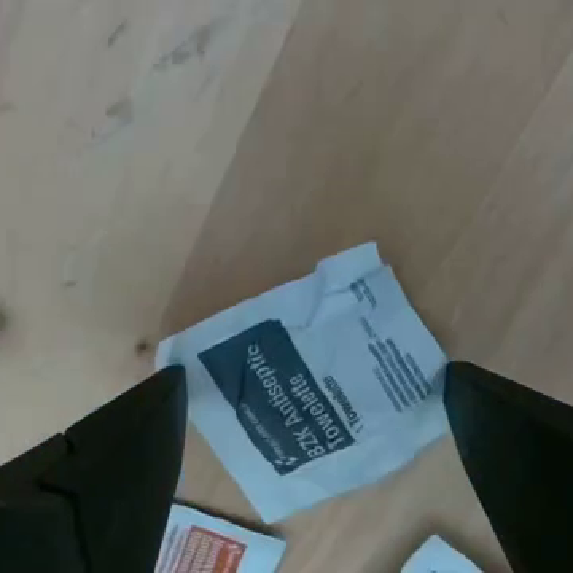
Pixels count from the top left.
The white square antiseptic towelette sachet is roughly 56 millimeters across.
